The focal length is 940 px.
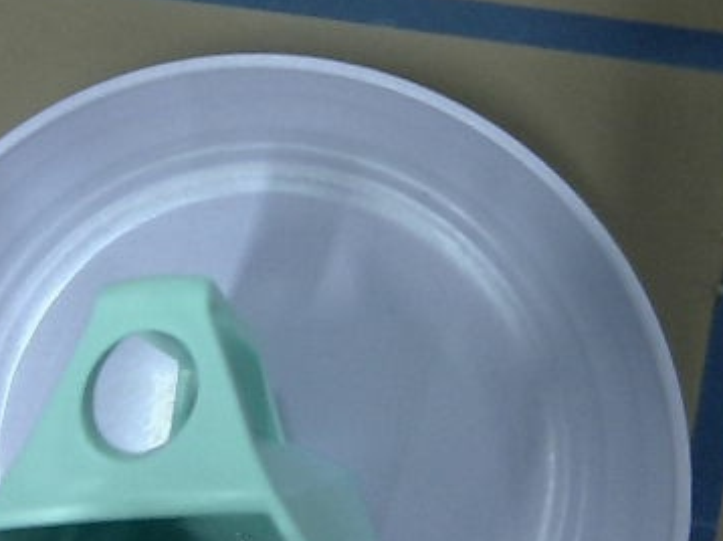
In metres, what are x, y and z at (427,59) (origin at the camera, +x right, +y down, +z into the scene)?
(0.016, -0.054, 0.240)

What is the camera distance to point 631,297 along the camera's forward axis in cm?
21.6

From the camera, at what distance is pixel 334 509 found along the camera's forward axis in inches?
8.08

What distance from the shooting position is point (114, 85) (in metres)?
0.22

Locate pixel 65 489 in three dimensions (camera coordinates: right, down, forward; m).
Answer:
(-0.043, 0.032, 0.133)

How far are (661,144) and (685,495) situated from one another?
3.37 inches

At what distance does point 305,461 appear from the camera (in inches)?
8.99

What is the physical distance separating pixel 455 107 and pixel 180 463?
0.11 m

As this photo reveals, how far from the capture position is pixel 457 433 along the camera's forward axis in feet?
0.77

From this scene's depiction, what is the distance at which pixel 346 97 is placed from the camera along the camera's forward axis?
8.65 inches

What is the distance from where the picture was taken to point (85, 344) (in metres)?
0.15

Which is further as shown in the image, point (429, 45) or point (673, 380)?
point (429, 45)

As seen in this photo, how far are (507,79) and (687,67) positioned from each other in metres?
0.04

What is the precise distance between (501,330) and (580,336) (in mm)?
19

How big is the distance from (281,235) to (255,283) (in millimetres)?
14

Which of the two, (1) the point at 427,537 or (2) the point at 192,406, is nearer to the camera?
(2) the point at 192,406

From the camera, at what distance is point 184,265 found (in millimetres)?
235

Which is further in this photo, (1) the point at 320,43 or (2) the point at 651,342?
(1) the point at 320,43

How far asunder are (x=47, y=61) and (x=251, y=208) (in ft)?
0.22

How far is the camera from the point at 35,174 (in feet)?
0.73

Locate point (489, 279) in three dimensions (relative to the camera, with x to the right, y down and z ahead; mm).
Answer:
(31, 2, 231)

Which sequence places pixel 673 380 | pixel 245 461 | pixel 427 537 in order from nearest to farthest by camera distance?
pixel 245 461, pixel 673 380, pixel 427 537

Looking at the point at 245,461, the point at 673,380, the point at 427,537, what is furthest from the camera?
the point at 427,537
